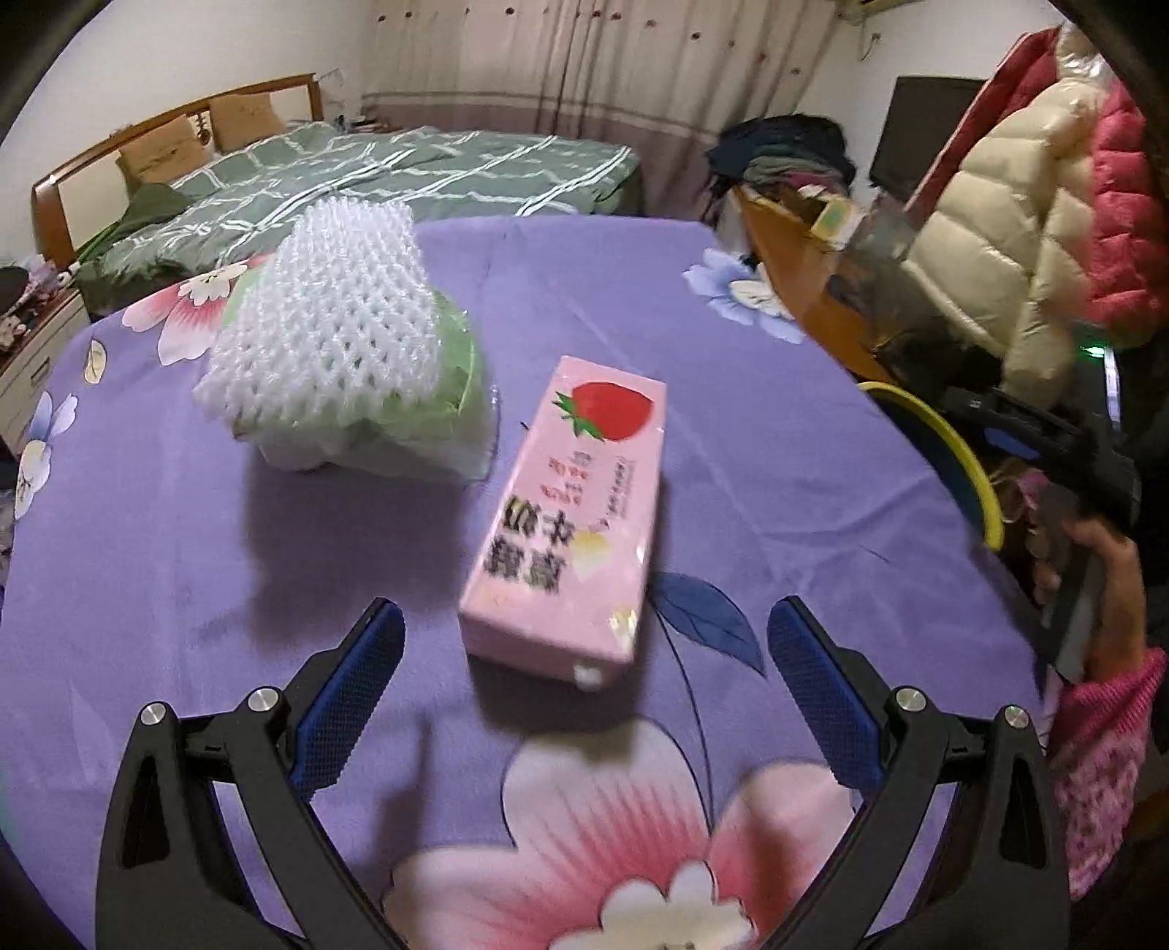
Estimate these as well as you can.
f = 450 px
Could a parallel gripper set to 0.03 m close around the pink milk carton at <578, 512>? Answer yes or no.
No.
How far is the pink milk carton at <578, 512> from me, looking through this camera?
About 14.0 cm.
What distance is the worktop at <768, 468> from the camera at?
I'd say 22.8 cm.
